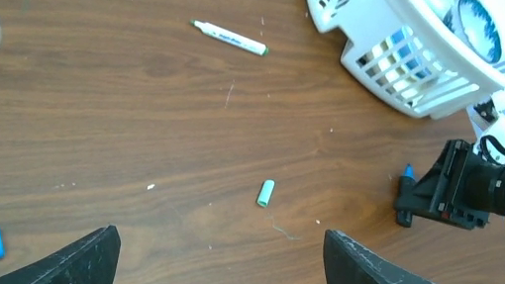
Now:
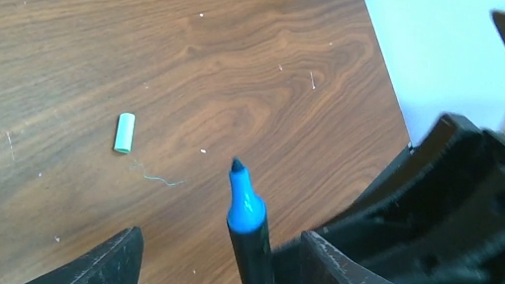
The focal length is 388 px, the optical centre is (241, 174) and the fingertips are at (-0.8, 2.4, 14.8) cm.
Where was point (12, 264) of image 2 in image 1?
[183, 252]
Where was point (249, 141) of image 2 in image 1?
[355, 225]
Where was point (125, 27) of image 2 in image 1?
[278, 129]
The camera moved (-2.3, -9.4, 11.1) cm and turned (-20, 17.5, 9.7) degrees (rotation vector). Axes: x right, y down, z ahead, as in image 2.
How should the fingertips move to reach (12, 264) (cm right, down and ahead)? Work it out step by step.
In image 1: (183, 252)
Lens distortion: small
Corrected for the turn = (183, 252) rotated by (20, -17.5, -9.7) degrees = (57, 136)
Parallax in y = 136 − 264 = -128 px
Pixels from centre = 136 − 174 = -38 px
Depth = (focal length × move down − pixels from centre × move ahead) / parallax = (388 × (-9.4) − (-38) × 11.1) / (-128) = (-3647.2 − (-421.8)) / (-128) = -3225.4 / (-128) = 25.2 cm
Right of the camera ≈ -15.1 cm
Down from the camera ≈ 6.0 cm
From the fingertips = (right, down, depth) − fingertips = (-15.1, 6.0, 25.2) − (-0.8, 2.4, 14.8) = (-14.3, 3.6, 10.4) cm
Between the fingers? no
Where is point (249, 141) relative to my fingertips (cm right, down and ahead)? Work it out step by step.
In image 1: (355, 225)
Lens distortion: small
Corrected for the turn = (355, 225) rotated by (20, -17.5, -9.7) degrees = (229, 78)
Parallax in y = 78 − 141 = -63 px
Pixels from centre = 78 − 174 = -96 px
Depth = (focal length × move down − pixels from centre × move ahead) / parallax = (388 × (-9.4) − (-96) × 11.1) / (-63) = (-3647.2 − (-1065.6)) / (-63) = -2581.6 / (-63) = 41.0 cm
Right of the camera = (x − centre x) × depth / focal length = (249 − 241) × 41.0 / 388 = 0.8 cm
Down from the camera = (y − centre y) × depth / focal length = (141 − 174) × 41.0 / 388 = -3.5 cm
From the fingertips = (right, down, depth) − fingertips = (0.8, -3.5, 41.0) − (-0.8, 2.4, 14.8) = (1.6, -5.9, 26.2) cm
Between the fingers? no
